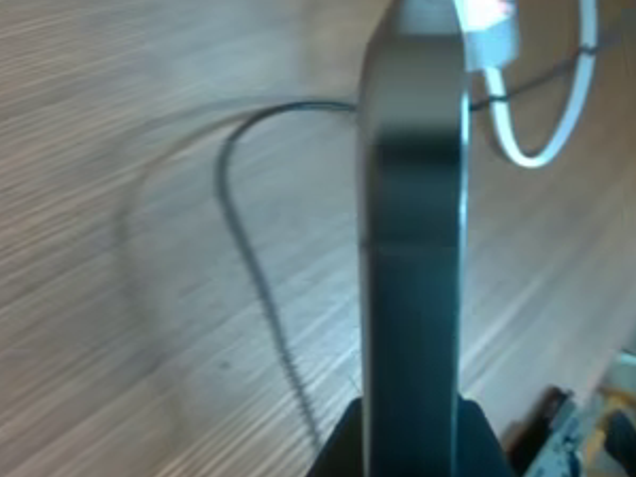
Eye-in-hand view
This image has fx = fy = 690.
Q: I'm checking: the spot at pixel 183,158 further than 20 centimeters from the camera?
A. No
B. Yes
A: B
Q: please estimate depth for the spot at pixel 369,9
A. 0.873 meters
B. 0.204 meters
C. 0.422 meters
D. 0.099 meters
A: C
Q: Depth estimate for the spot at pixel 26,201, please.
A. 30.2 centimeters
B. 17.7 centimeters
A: A
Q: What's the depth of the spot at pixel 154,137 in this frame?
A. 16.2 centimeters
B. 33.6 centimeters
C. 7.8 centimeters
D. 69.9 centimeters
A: B
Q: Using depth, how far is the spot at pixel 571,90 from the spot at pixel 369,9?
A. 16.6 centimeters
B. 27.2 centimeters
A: B
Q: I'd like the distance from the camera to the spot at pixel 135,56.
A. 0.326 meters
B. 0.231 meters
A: A
